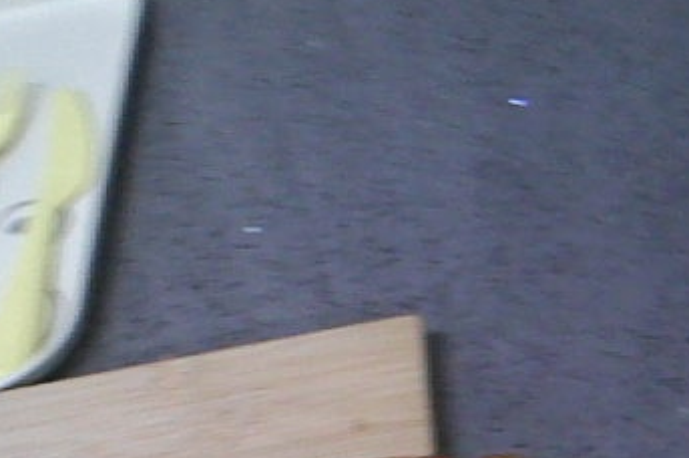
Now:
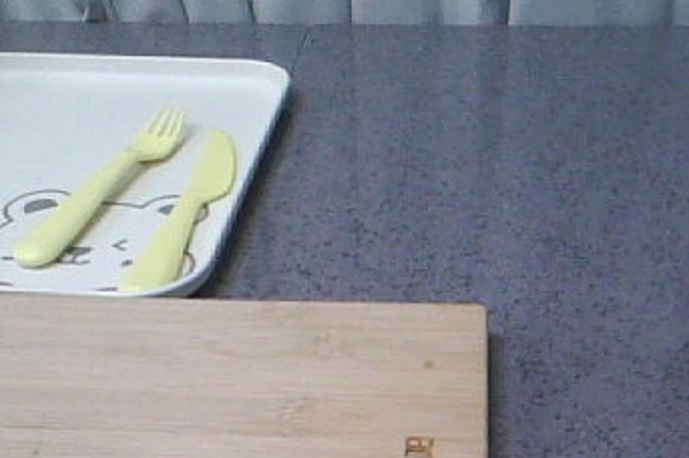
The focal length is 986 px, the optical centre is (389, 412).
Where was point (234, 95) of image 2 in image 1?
[78, 25]
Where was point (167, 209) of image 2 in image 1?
[21, 227]
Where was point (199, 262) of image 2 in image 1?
[68, 305]
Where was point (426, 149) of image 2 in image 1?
[315, 54]
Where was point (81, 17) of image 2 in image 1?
out of view
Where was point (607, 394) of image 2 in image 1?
[576, 397]
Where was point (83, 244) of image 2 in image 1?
out of view
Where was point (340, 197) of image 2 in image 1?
[223, 156]
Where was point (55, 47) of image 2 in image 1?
out of view
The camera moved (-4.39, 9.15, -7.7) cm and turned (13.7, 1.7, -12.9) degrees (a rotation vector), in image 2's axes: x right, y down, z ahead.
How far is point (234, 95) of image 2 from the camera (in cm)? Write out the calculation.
Match in image 1: (78, 25)
Lens distortion: small
With the camera's turn undone = (78, 25) rotated by (-13.7, -1.7, 12.9) degrees = (132, 217)
Disparity in y = 217 - 95 = 122 px
Pixels from centre = 217 - 412 = -195 px
Depth = (focal length × move down - pixels from centre × move ahead) / disparity = (986 × 9.15 - (-195) × (-7.7)) / 122 = (9021.9 - 1501.5) / 122 = 7520.4 / 122 = 61.6 cm
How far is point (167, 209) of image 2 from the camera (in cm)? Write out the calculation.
Match in image 1: (21, 227)
Lens distortion: small
With the camera's turn undone = (21, 227) rotated by (-13.7, -1.7, 12.9) degrees = (21, 383)
Disparity in y = 383 - 209 = 174 px
Pixels from centre = 383 - 412 = -29 px
Depth = (focal length × move down - pixels from centre × move ahead) / disparity = (986 × 9.15 - (-29) × (-7.7)) / 174 = (9021.9 - 223.3) / 174 = 8798.6 / 174 = 50.6 cm
